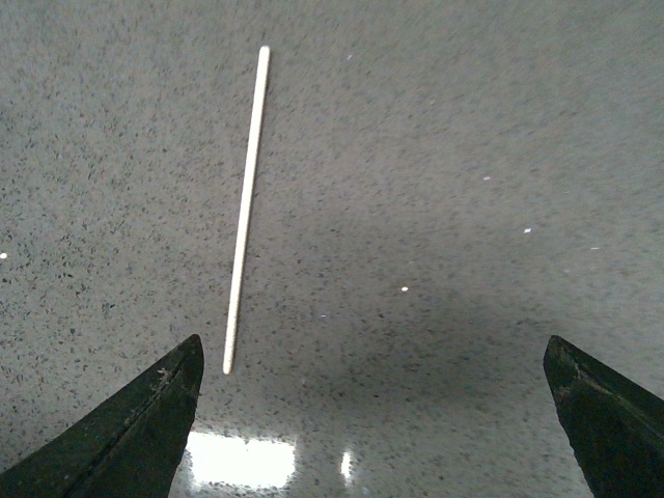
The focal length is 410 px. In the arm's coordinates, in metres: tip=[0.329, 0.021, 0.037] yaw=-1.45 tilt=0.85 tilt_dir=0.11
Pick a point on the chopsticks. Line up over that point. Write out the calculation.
Chopsticks: at (246, 208)
Spot straight below the gripper: (339, 373)
Offset right in the image ≈ -0.061 m
Offset up in the image ≈ 0.101 m
Image right, in the arm's axes = (cos(yaw), sin(yaw)) = (cos(-1.45), sin(-1.45)) = (0.121, -0.993)
Image up, in the arm's axes = (-sin(yaw), cos(yaw)) = (0.993, 0.121)
Move = offset right × image right + offset up × image up = -0.061 × (0.121, -0.993) + 0.101 × (0.993, 0.121) = (0.093, 0.073) m
Goal = tip + move = (0.329, 0.021) + (0.093, 0.073) = (0.422, 0.094) m
Distance to move = √(0.093² + 0.073²) = 0.118 m
Lined up already (within 0.02 m)? 0.118 ≥ 0.02, so no
